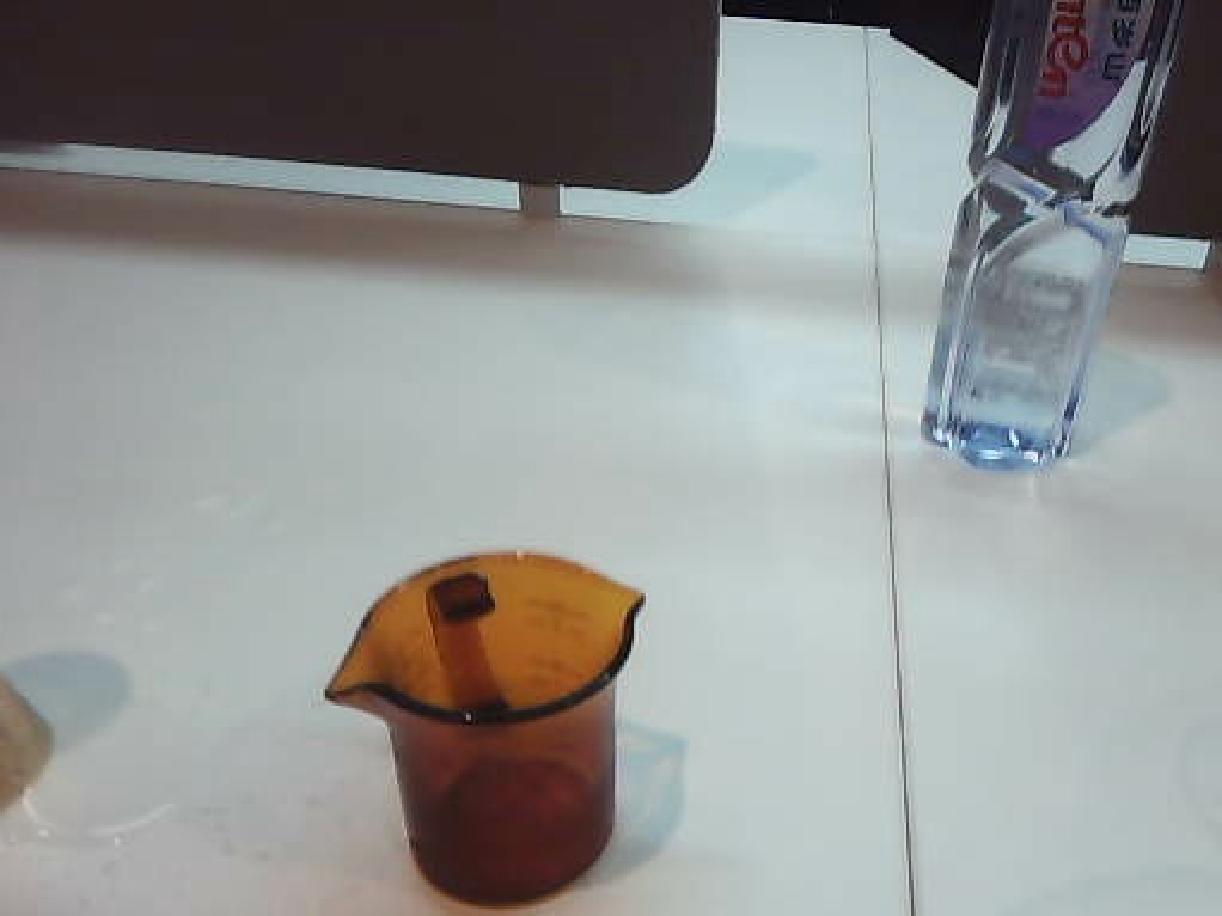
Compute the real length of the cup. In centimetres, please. About 8.0 centimetres.
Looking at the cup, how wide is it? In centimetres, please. About 5.7 centimetres.
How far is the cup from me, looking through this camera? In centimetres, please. About 21.6 centimetres.
